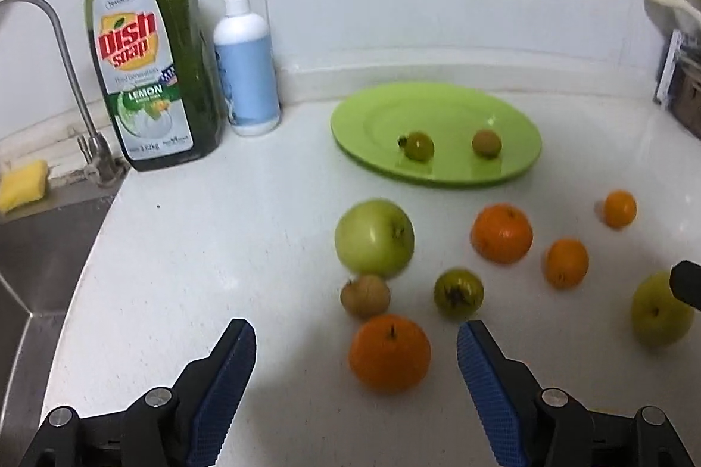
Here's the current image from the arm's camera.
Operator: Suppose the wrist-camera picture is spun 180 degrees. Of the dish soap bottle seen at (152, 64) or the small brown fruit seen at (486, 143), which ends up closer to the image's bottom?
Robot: the dish soap bottle
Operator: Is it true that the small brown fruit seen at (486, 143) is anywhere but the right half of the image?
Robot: no
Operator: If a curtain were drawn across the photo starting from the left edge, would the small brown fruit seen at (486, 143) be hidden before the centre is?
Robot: no
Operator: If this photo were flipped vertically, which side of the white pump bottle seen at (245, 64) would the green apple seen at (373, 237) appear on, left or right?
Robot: right
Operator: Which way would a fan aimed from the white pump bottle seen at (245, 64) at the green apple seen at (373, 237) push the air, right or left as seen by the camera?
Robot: right
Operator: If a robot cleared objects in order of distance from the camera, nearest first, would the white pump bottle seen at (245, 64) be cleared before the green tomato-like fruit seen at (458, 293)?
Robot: no
